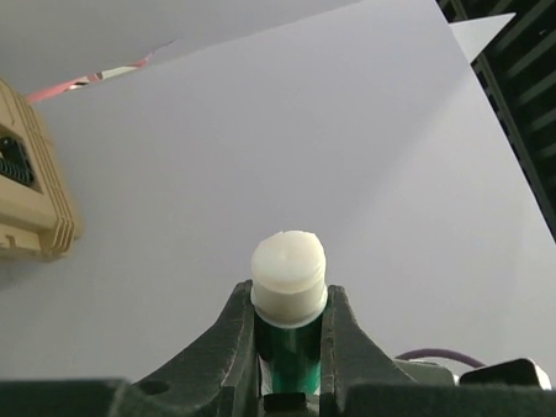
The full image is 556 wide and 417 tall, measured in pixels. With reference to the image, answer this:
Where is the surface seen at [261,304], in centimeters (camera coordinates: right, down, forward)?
(-0.4, 2.3, 11.7)

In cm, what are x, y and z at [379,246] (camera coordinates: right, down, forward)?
(17.1, 6.3, 80.3)

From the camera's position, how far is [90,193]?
815 millimetres

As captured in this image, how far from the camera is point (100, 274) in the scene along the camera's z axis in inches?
31.06

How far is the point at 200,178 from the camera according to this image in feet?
2.70

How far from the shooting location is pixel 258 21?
2.829 feet

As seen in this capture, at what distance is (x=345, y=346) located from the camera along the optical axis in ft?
0.30

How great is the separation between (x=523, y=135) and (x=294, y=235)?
9.409 ft

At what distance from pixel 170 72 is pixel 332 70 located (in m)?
0.28

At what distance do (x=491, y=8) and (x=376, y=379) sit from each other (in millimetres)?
3145

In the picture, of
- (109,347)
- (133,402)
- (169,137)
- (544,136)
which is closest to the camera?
(133,402)

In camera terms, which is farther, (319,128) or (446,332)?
(319,128)

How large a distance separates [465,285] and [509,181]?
203 mm

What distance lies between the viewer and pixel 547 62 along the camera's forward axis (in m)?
2.34

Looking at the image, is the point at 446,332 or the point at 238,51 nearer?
the point at 446,332

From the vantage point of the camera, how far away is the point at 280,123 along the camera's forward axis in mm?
846

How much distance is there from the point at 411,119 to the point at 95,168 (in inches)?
21.40

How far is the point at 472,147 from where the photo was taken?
839 mm

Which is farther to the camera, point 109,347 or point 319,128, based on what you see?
point 319,128

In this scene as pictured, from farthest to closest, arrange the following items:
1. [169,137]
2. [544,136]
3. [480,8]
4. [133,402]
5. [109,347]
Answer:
[480,8] → [544,136] → [169,137] → [109,347] → [133,402]

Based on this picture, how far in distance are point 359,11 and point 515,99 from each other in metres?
2.08

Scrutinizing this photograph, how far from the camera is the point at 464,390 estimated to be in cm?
3.2

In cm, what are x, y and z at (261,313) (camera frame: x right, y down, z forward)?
(-0.4, 2.6, 11.8)
